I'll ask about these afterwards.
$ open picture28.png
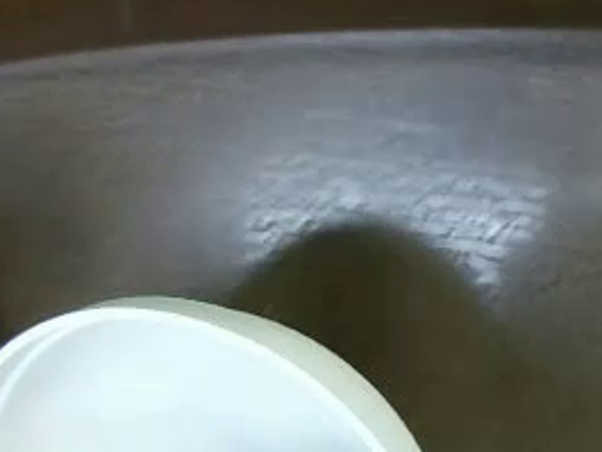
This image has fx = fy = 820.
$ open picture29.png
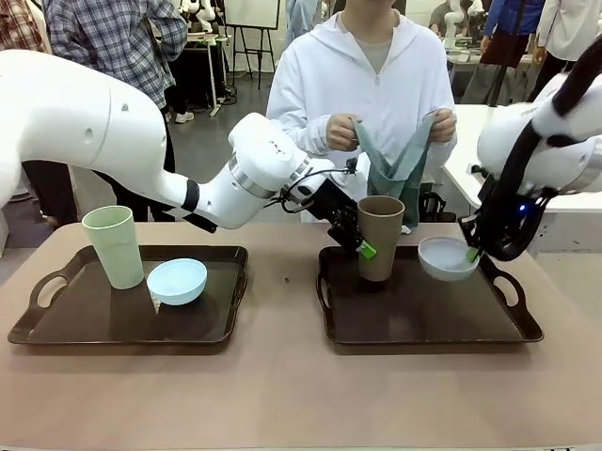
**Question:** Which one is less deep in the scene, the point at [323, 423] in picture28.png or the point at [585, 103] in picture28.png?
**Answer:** The point at [323, 423] in picture28.png, by the look of it.

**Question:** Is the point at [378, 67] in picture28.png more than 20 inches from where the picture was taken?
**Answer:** Nope.

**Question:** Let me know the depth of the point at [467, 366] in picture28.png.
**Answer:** 8.2 inches or so.

